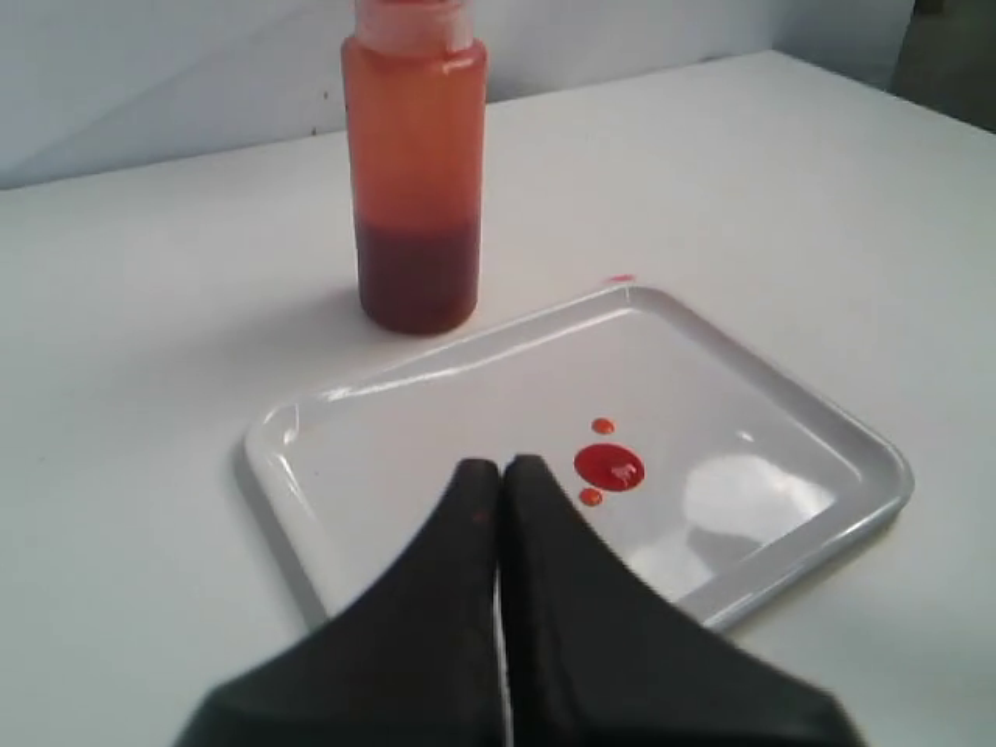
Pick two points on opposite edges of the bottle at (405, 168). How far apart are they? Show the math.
True size ≈ 6.5 cm
Opposite edges: (350, 168), (481, 168)
Apparent size = 481 - 350 = 131 px
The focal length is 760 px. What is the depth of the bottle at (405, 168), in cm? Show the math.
Distance = focal length · true size / apparent size = 760 · 6.5 / 131 = 37.7 cm
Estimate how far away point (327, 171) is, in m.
0.58
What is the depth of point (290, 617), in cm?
28.9
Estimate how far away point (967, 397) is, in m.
0.41
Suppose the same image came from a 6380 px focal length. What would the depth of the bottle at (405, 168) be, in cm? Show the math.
Distance = focal length · true size / apparent size = 6380 · 6.5 / 131 = 316.6 cm
